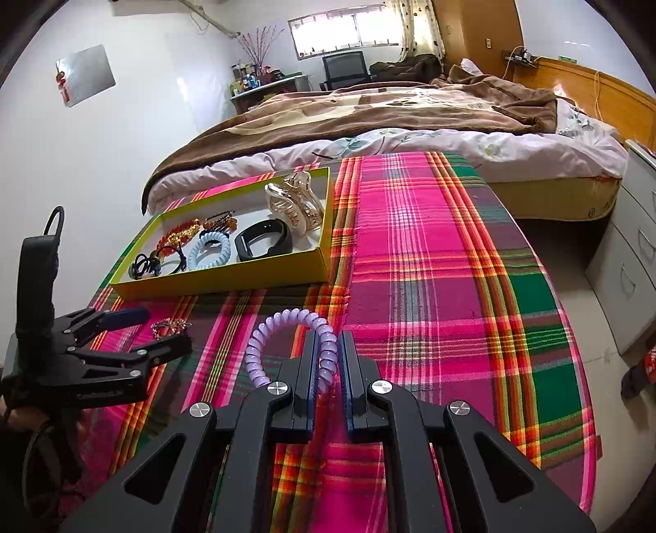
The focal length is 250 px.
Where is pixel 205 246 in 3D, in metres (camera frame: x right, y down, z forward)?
(-0.145, -0.035, 0.277)

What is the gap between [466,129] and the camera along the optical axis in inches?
22.00

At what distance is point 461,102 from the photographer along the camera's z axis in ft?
2.856

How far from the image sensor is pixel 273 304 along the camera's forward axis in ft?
0.640

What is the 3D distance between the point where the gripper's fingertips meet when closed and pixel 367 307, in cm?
5.4

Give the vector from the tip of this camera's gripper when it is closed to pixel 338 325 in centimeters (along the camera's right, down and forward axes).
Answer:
(0.8, -0.3, 3.9)

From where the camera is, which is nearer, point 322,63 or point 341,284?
point 341,284

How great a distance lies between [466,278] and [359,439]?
0.487 feet

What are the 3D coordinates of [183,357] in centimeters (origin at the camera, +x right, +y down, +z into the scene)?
(-11.7, 6.7, 17.6)

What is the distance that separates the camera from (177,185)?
0.695m

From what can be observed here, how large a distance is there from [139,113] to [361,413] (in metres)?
1.964

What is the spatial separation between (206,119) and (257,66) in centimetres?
102.0

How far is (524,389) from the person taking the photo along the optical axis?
0.103 meters

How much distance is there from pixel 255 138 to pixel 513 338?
93.1 cm

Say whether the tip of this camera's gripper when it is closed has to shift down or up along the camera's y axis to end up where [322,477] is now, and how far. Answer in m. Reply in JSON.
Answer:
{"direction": "down", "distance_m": 0.070}

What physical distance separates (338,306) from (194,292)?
143mm

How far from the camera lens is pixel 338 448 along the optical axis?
11.2 cm

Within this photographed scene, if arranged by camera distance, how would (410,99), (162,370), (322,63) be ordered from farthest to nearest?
(322,63), (410,99), (162,370)

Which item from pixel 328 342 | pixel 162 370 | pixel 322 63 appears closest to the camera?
pixel 328 342

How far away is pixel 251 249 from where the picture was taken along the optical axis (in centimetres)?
25.0

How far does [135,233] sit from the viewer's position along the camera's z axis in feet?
3.987

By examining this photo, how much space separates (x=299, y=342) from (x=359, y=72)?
2776 millimetres

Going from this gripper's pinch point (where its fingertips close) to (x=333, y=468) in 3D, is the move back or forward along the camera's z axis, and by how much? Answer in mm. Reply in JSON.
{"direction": "back", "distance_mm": 25}

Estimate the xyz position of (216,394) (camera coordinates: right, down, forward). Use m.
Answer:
(-0.076, 0.082, 0.148)

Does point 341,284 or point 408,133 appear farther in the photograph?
point 408,133

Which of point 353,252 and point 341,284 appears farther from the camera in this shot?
point 353,252

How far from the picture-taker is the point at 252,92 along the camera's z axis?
1.999 metres
